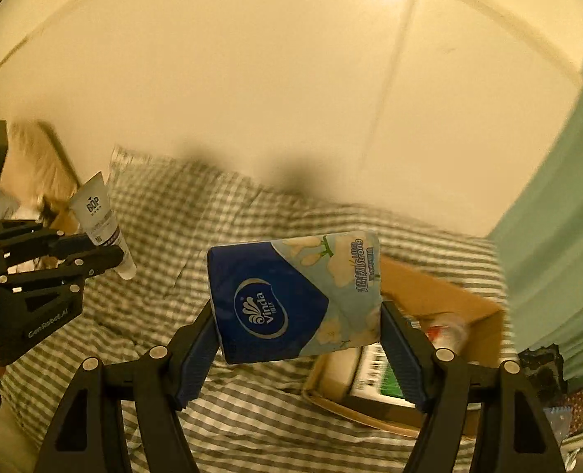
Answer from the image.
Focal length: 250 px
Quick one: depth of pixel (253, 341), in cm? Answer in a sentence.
From the viewpoint of this photo, pixel (253, 341) is 10.0 cm away.
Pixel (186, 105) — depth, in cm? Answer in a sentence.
Pixel (186, 105) has a depth from the camera of 42.0 cm.
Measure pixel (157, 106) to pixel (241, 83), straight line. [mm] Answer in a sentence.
A straight line from pixel (157, 106) to pixel (241, 83) would be 215 mm long.
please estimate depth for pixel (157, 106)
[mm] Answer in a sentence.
Measured from the camera, pixel (157, 106) is 432 mm away.
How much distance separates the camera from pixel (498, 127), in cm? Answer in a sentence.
Pixel (498, 127) appears at a camera distance of 26.5 cm.
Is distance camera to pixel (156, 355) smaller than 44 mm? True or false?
false
